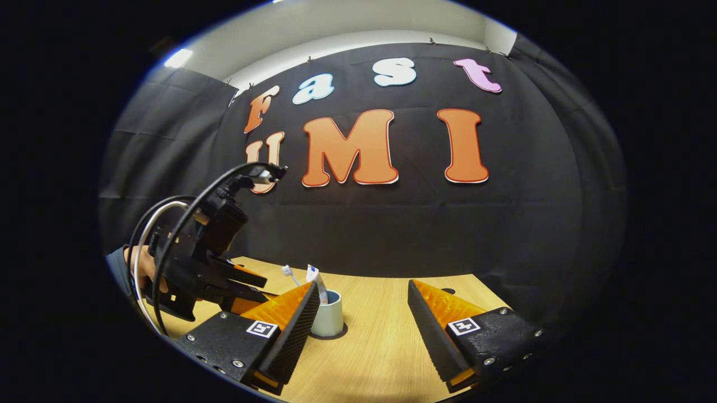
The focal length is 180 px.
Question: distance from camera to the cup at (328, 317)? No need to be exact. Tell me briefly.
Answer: Estimated at 256 mm.

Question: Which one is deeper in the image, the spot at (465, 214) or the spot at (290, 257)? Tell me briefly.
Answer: The spot at (290, 257), it's more distant.

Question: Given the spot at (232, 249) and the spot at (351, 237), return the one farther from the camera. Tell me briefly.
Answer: The spot at (232, 249) is more distant.

